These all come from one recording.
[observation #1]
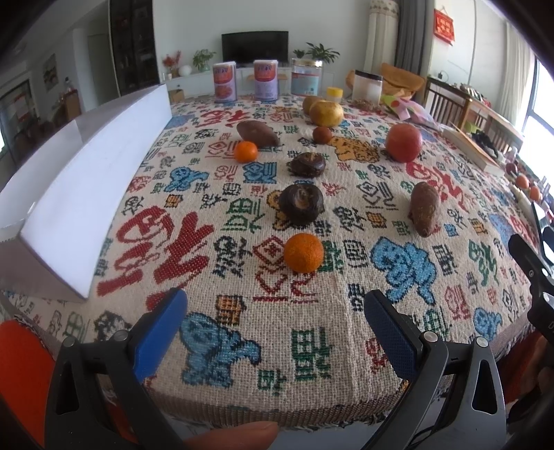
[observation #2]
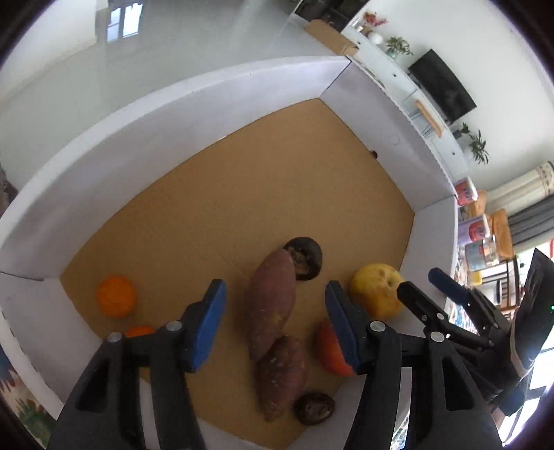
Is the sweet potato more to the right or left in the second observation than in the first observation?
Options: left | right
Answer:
left
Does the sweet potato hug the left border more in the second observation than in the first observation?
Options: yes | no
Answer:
yes
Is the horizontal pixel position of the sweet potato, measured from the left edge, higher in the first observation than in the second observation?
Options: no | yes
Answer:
yes
